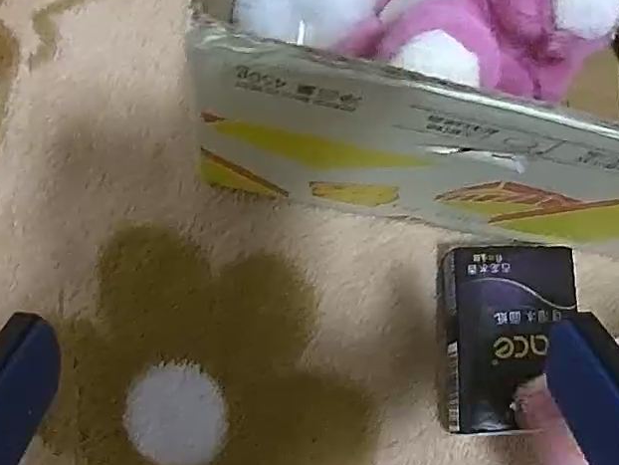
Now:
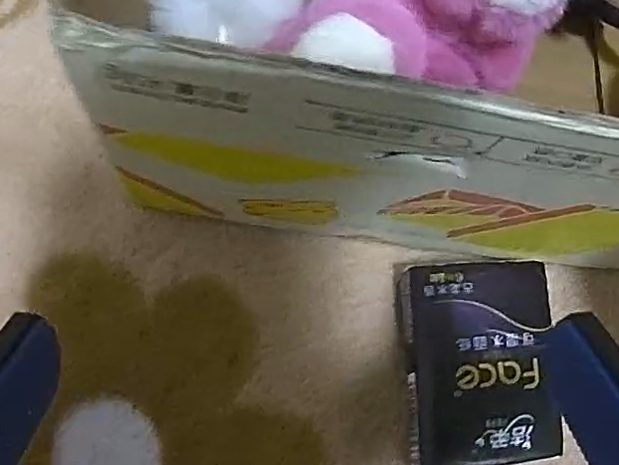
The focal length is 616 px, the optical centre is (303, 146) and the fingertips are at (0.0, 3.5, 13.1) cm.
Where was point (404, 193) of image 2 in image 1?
[463, 182]
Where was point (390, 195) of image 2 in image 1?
[450, 184]
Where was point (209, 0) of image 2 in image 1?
[292, 0]
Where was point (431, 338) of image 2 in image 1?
[472, 312]
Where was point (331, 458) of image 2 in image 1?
[377, 419]
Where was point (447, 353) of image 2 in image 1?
[486, 326]
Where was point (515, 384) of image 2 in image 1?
[544, 355]
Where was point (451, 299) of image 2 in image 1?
[491, 277]
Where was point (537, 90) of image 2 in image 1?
[578, 93]
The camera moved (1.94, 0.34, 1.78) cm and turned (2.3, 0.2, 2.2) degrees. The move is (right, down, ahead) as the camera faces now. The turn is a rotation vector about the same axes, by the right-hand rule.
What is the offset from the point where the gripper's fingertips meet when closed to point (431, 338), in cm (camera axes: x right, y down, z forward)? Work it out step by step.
In image 1: (472, 312)
Lens distortion: too large to triangulate
Depth by eye: about 17.0 cm
Right of the camera: about 3.7 cm
Down from the camera: about 5.6 cm
Offset = (right, down, depth) - fingertips = (3.7, 5.6, 17.0) - (0.0, 3.5, 13.1) = (3.7, 2.1, 3.9) cm
Between the fingers? no
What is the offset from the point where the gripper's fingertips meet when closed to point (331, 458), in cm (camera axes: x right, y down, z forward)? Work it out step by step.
In image 1: (377, 419)
Lens distortion: too large to triangulate
Depth by eye: about 16.5 cm
Right of the camera: about 0.8 cm
Down from the camera: about 9.2 cm
Offset = (right, down, depth) - fingertips = (0.8, 9.2, 16.5) - (0.0, 3.5, 13.1) = (0.8, 5.7, 3.4) cm
Between the fingers? no
